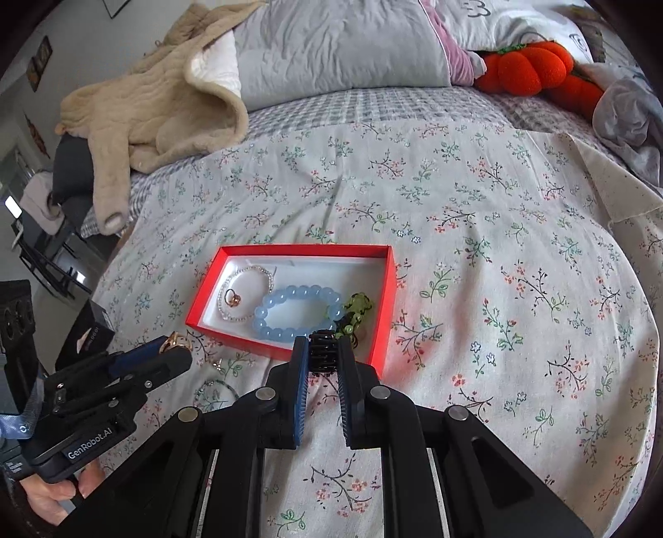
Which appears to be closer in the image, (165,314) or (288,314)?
(288,314)

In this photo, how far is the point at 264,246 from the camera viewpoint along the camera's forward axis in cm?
23.5

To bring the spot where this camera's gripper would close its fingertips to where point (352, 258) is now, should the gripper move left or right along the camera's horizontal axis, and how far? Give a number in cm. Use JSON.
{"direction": "right", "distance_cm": 2.2}

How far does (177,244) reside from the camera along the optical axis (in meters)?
0.382

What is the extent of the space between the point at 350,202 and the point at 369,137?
5.47 inches

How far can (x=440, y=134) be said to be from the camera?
323mm

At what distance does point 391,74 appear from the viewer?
0.462m

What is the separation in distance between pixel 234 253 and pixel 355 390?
0.218 metres

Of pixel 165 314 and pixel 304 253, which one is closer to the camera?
pixel 304 253

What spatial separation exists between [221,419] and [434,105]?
55.4 cm

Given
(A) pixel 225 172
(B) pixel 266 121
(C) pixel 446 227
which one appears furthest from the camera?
(B) pixel 266 121

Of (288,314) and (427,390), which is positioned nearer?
(427,390)

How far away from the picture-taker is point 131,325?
308 millimetres

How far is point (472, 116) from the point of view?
0.329 meters

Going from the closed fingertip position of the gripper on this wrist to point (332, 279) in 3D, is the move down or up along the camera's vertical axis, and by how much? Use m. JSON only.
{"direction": "up", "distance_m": 0.036}

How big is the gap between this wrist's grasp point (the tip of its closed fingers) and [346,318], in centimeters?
5.5

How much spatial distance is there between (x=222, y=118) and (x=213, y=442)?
0.708 metres

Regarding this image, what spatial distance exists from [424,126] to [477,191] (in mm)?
144

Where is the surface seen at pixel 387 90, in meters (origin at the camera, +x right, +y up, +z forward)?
(0.167, 0.497, 0.516)

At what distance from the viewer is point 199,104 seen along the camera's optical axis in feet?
1.930

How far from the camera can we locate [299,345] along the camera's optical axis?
11.0 cm

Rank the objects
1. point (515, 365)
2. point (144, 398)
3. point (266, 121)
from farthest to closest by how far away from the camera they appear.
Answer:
point (266, 121)
point (515, 365)
point (144, 398)

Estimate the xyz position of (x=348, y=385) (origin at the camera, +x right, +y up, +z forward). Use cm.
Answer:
(0.8, -3.7, 8.3)

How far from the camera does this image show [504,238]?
0.723 feet

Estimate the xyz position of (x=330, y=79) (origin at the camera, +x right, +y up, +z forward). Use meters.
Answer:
(0.017, 0.521, 0.513)

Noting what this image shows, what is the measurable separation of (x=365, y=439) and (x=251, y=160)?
483 mm

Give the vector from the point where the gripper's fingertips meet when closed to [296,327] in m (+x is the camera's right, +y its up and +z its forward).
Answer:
(-0.023, -0.002, 0.071)
